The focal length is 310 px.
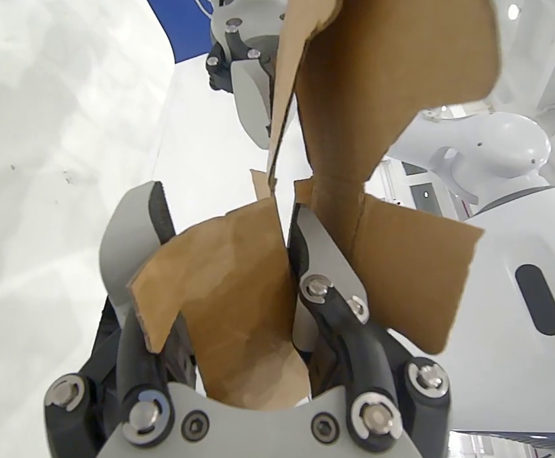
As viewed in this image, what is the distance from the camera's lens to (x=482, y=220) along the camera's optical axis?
0.374 m

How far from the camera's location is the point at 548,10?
3821mm

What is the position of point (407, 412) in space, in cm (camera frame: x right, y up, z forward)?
(2.8, -4.0, 6.9)

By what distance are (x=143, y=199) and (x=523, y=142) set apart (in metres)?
0.516

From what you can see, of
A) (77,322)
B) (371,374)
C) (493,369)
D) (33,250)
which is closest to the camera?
(371,374)

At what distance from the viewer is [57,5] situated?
292 mm

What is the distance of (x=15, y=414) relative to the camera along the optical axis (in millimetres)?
216

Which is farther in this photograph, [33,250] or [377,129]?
[33,250]

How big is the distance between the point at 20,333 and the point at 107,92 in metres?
0.288

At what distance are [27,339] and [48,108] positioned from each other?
0.214m

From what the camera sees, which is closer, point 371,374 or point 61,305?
point 371,374

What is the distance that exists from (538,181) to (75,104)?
58.2 cm

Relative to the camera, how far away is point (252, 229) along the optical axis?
0.099 meters

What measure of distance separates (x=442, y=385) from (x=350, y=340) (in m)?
0.023

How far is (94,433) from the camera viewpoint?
0.063 metres

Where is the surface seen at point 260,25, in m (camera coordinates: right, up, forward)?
(-0.011, 0.142, 0.204)

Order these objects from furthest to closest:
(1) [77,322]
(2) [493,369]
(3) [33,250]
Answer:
(2) [493,369]
(1) [77,322]
(3) [33,250]

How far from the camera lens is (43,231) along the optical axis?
26.0 centimetres

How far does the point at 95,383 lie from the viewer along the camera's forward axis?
0.072 m

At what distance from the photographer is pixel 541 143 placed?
1.386ft

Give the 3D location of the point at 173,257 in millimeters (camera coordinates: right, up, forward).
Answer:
(-28, -8, 80)

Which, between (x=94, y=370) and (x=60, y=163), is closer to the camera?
(x=94, y=370)

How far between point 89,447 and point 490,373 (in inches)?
14.76
